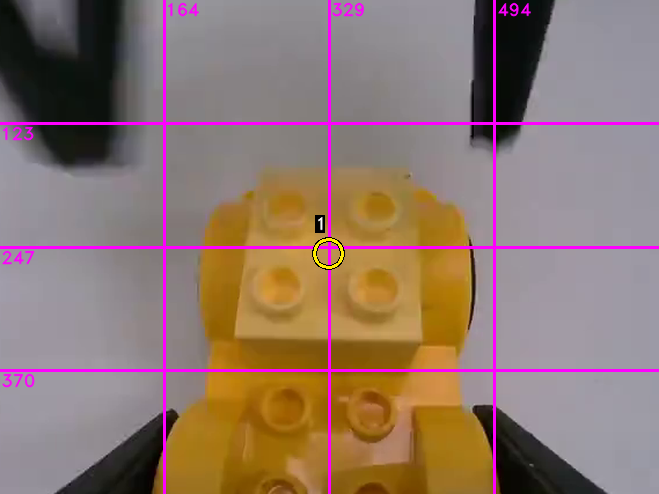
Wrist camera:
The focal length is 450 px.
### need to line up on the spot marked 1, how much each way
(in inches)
Left by 0.0 in; up by 1.5 in

